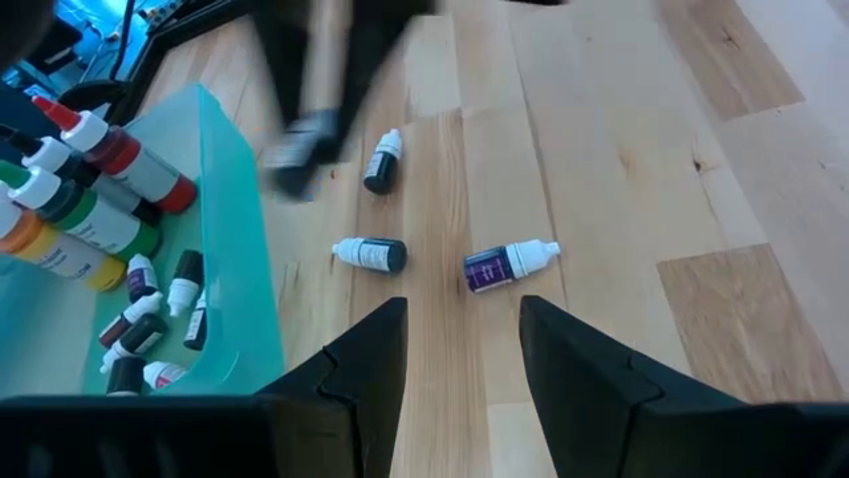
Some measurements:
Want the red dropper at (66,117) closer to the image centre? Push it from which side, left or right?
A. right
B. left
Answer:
B.
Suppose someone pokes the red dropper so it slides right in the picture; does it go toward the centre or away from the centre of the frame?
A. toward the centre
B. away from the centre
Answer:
A.
